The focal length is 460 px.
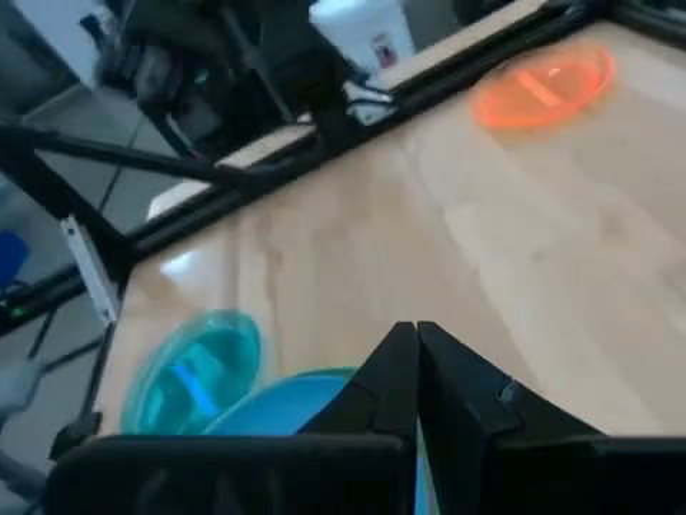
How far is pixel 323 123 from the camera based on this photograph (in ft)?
1.90

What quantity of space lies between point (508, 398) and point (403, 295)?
0.33 meters

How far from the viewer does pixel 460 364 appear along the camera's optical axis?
80 millimetres

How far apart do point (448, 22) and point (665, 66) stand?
2413 mm

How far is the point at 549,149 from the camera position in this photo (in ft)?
1.40

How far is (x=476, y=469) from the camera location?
0.06 m

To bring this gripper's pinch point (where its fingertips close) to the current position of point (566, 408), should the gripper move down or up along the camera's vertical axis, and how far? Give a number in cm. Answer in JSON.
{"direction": "down", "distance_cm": 7.3}

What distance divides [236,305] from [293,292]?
0.229 ft

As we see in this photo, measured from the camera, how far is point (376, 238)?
1.494 feet

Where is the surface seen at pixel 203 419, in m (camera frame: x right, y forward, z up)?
(-0.119, 0.400, -0.139)

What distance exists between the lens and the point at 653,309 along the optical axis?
0.28 m

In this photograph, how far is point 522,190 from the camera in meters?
0.41

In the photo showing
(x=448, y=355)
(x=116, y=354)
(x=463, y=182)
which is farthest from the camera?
(x=116, y=354)

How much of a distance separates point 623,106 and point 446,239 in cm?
21.3

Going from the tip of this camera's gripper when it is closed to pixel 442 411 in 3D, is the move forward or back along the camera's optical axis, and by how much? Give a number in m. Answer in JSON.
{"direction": "back", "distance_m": 0.030}

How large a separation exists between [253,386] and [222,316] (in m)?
0.10

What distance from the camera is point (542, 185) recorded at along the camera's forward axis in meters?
0.40

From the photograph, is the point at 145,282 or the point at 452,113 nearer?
the point at 452,113

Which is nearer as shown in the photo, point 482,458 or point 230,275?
point 482,458

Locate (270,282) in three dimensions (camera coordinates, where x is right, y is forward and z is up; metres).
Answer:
(-0.074, 0.485, -0.026)

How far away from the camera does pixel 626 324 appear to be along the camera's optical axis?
0.942ft

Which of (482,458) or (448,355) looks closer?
(482,458)

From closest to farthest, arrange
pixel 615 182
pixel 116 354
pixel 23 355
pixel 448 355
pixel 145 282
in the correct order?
1. pixel 448 355
2. pixel 615 182
3. pixel 116 354
4. pixel 145 282
5. pixel 23 355

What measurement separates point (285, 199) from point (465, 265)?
27.8 centimetres

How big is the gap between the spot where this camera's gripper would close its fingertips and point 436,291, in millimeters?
275

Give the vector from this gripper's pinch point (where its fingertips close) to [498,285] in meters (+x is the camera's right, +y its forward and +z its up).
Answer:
(0.104, 0.244, -0.003)

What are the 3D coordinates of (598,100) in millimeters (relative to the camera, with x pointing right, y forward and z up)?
(251, 439, 154)
